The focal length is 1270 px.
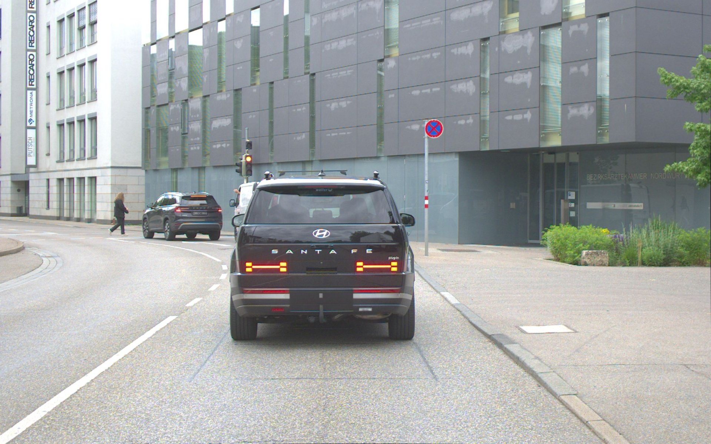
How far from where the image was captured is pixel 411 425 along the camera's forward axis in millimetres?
8424

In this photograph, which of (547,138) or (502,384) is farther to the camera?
(547,138)

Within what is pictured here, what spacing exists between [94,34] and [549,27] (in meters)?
50.8

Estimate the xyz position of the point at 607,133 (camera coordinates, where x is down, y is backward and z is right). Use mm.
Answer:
(-2078, -31623, 6343)

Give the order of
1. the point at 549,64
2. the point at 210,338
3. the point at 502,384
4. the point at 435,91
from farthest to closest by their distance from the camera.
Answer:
1. the point at 435,91
2. the point at 549,64
3. the point at 210,338
4. the point at 502,384

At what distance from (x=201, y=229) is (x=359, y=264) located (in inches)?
1230

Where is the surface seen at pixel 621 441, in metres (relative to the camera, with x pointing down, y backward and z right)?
(1.36, -7.72, 1.63)

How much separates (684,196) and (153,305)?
20.0 metres

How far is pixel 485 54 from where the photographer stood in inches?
1444

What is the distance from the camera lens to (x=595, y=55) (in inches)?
1263

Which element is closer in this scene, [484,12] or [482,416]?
[482,416]

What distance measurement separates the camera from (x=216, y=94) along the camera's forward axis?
5812 cm

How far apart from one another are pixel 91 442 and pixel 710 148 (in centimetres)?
2165

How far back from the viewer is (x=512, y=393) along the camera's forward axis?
9.75m

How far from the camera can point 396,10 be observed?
138 ft

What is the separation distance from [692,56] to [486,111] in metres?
7.27

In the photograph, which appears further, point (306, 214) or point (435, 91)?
point (435, 91)

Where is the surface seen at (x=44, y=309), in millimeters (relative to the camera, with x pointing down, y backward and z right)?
(1263, -17494, -4261)

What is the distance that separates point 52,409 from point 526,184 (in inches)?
1212

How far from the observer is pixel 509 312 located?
16235mm

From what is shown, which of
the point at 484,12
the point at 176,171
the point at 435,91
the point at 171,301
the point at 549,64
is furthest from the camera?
the point at 176,171

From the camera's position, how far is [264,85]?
52.5 m

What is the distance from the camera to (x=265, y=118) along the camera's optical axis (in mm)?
52404
